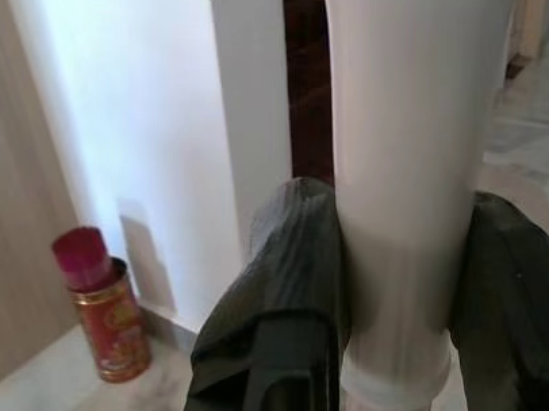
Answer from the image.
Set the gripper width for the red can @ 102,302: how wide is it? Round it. 10 cm
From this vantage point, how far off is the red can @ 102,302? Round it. 93 cm
